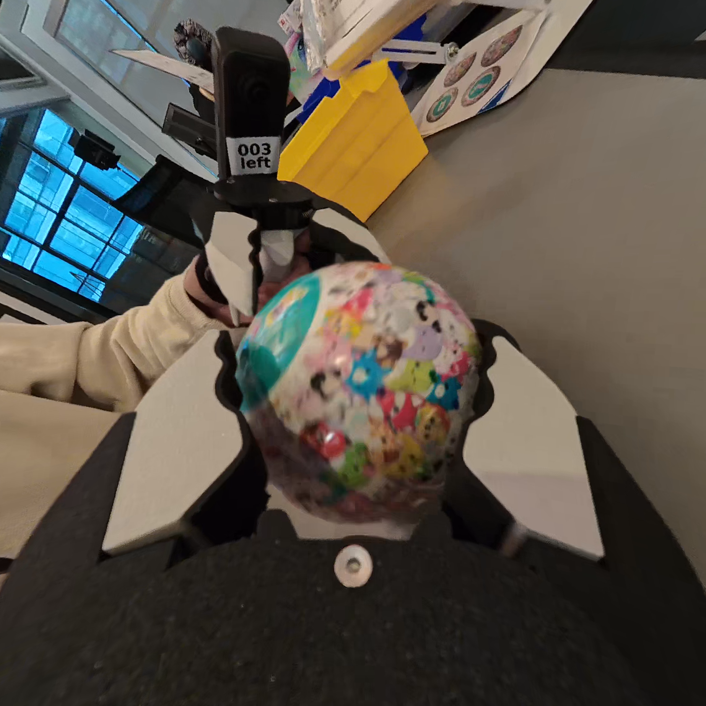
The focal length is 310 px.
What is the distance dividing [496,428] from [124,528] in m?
0.083

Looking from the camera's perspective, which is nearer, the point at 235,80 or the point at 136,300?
the point at 235,80

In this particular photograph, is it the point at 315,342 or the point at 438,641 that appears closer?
the point at 438,641

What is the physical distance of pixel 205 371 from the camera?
0.096 metres

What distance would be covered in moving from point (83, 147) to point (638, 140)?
4313 millimetres

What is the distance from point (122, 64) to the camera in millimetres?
3781

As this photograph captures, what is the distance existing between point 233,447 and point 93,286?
6034 mm

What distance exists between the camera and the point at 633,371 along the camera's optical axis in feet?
0.442

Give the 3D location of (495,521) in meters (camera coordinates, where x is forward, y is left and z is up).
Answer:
(0.063, -0.029, -0.035)

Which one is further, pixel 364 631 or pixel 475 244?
pixel 475 244

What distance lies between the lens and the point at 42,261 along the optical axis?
443.6 cm

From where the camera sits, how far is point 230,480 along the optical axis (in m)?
0.066

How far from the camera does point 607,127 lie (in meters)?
0.209

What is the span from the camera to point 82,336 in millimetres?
425

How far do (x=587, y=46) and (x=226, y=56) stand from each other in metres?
0.306

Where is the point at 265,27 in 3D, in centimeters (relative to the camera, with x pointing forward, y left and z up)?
(348.8, 98.9, 365.4)

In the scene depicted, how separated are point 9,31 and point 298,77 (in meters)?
4.599

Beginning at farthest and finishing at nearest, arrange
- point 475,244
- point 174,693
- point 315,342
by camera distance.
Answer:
point 475,244 → point 315,342 → point 174,693

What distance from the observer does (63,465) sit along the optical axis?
35.6cm

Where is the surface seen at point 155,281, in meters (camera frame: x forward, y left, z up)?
(4.354, 2.766, 0.995)

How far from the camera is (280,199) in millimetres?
226

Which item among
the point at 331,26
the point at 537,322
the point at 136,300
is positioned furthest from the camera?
the point at 136,300

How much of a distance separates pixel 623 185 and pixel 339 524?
27.2 centimetres
